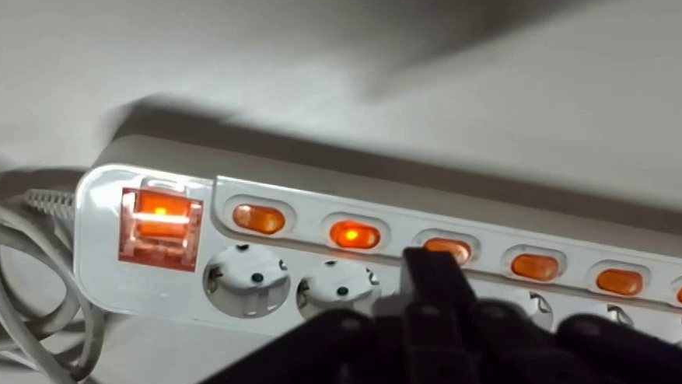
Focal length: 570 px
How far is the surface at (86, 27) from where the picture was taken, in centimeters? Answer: 24.0 centimeters
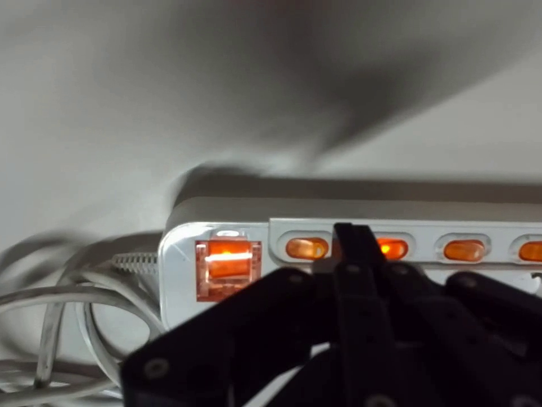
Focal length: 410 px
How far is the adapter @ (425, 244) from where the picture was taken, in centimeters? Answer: 21.7 centimeters
